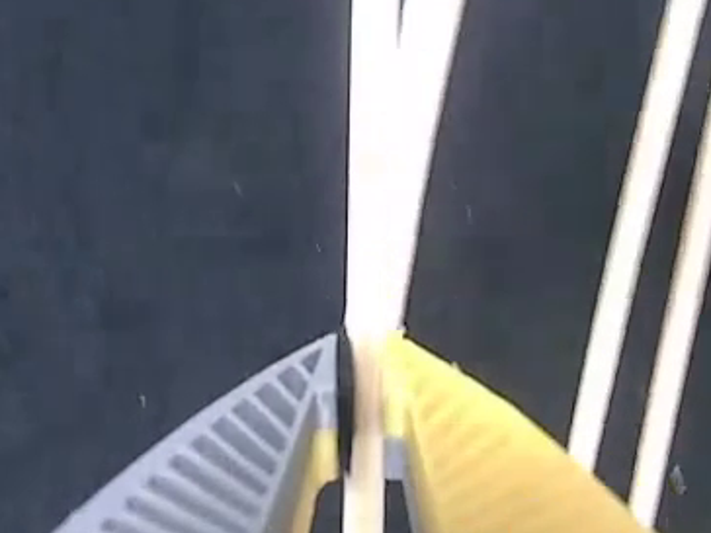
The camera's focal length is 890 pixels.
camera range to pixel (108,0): 219 mm
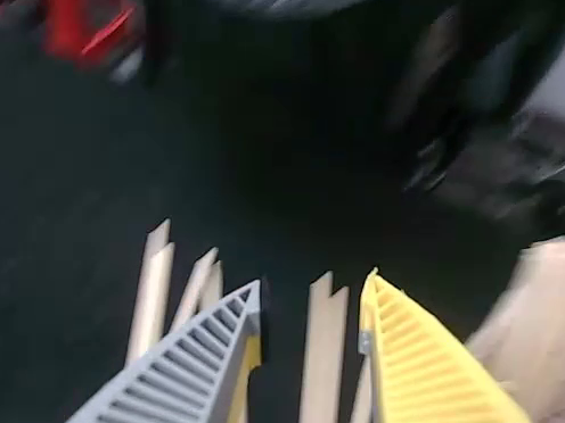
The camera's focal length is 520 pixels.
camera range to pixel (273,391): 335 mm
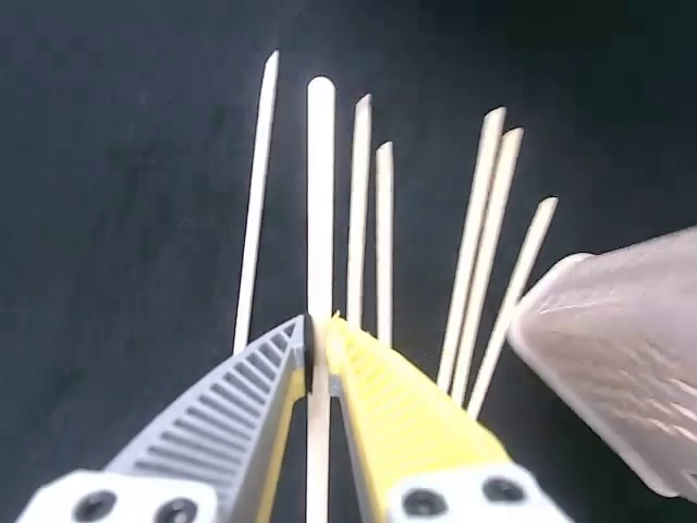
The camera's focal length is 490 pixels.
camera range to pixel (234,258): 304 mm
